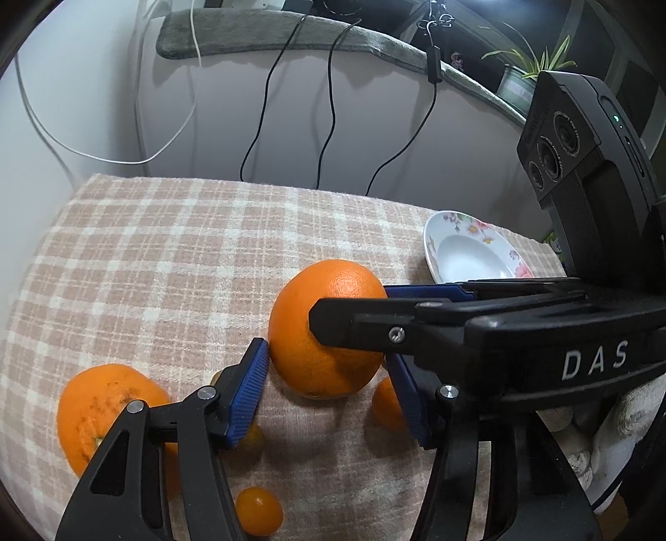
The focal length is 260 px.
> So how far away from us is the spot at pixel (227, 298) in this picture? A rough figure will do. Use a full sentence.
Looking through the camera, the spot at pixel (227, 298) is about 16 centimeters away.
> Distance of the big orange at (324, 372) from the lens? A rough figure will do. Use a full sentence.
The big orange at (324, 372) is at a depth of 10 centimeters.
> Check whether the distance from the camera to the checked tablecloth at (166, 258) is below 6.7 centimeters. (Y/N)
N.
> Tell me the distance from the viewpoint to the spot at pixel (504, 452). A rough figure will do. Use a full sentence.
Measured from the camera, the spot at pixel (504, 452) is 5 centimeters away.
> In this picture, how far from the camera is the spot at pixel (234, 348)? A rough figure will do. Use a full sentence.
Relative to the camera, the spot at pixel (234, 348) sits at a depth of 15 centimeters.
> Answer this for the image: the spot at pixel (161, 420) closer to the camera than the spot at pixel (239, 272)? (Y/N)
Y.
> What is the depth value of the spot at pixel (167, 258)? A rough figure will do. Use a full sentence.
Measured from the camera, the spot at pixel (167, 258) is 17 centimeters away.
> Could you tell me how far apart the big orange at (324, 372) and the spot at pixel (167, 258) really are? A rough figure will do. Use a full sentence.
The big orange at (324, 372) and the spot at pixel (167, 258) sit about 15 centimeters from each other.
